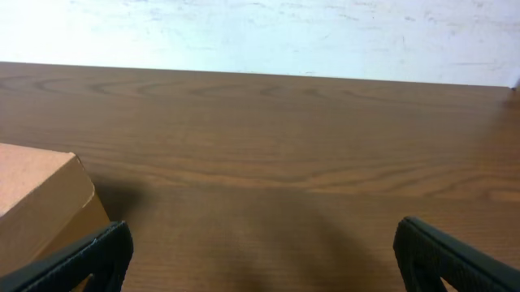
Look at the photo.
the container located at column 36, row 203 left/right of gripper = left
the container located at column 36, row 203 distance along gripper axis = 0.063 m
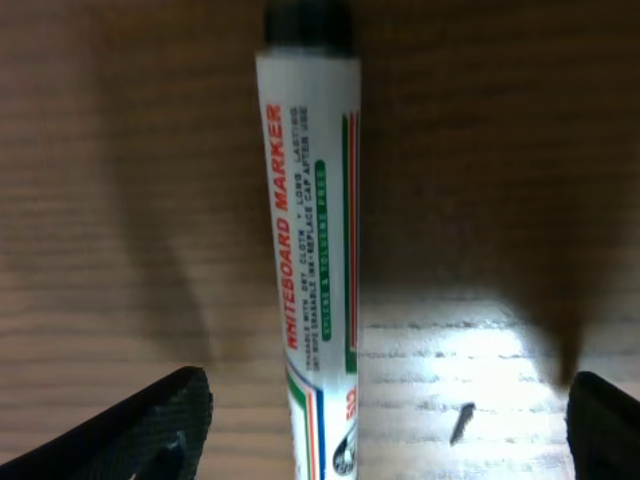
the white whiteboard marker located at column 309, row 239 left/right of gripper = left
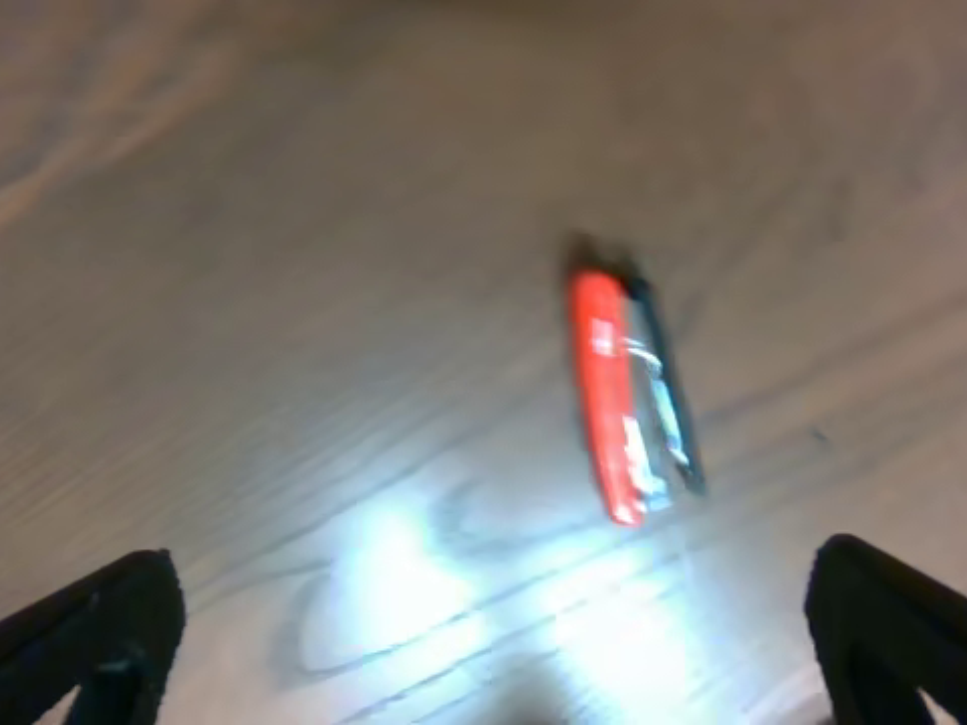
the red marker located at column 609, row 403 left/right of gripper = right
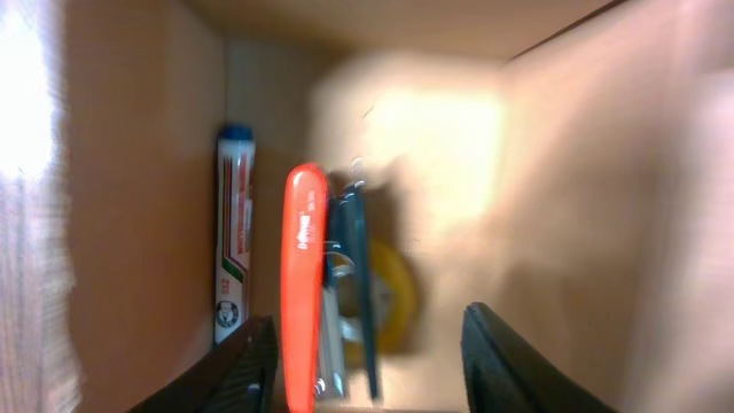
the blue-capped marker left/right of gripper = left
